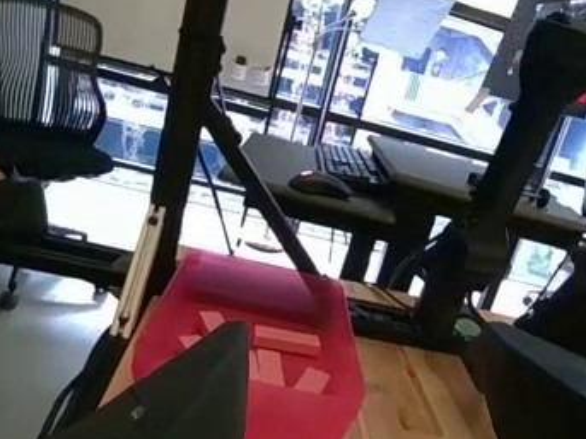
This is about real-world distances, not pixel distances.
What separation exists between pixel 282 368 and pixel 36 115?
93.86 inches

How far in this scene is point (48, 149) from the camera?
2.37 meters

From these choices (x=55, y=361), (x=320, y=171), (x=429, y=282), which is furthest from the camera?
(x=55, y=361)

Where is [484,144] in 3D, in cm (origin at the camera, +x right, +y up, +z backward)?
(120.3, 46.9, -345.4)

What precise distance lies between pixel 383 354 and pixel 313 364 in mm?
123

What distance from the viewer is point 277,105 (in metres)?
3.28

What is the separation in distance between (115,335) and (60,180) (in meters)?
2.01

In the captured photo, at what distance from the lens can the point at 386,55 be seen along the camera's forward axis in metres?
3.29

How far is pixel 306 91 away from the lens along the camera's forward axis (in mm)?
3294

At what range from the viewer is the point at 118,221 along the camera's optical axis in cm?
284.9

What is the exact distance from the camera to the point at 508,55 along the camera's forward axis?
4.665 ft

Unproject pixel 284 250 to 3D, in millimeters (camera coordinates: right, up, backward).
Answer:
(-9, -37, -652)

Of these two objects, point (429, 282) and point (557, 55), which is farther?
point (429, 282)

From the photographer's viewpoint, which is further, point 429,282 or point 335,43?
point 335,43

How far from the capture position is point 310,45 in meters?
3.23

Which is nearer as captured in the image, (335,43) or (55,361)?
(55,361)

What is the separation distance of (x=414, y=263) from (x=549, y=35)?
31.5cm

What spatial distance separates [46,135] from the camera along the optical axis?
2.48 m

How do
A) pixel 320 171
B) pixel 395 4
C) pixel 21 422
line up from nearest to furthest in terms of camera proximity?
1. pixel 320 171
2. pixel 21 422
3. pixel 395 4

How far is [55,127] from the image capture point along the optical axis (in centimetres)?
254.7

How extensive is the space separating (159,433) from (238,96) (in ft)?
10.50

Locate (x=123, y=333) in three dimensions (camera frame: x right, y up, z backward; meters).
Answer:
(-0.168, -0.115, -0.558)

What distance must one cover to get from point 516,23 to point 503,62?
0.330 ft
